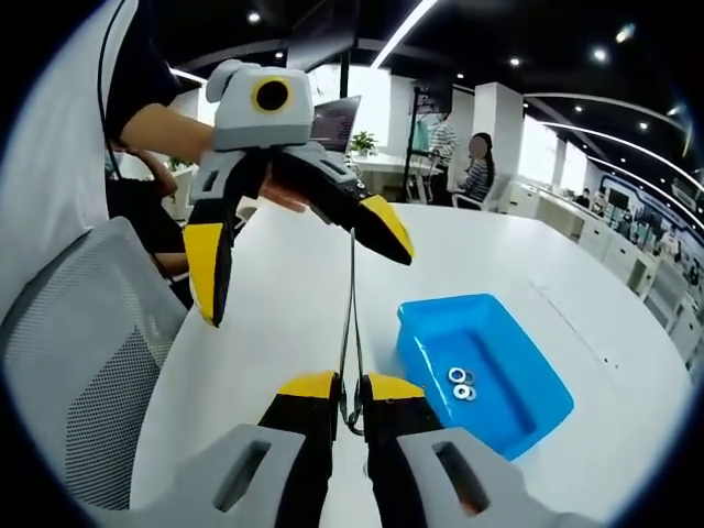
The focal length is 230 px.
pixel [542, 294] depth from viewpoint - 0.324 metres
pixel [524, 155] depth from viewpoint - 3.425 metres
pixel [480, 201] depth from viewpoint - 1.756 metres
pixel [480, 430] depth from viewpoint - 0.143 metres
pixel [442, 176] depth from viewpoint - 2.193 metres
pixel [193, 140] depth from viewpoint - 0.161 metres
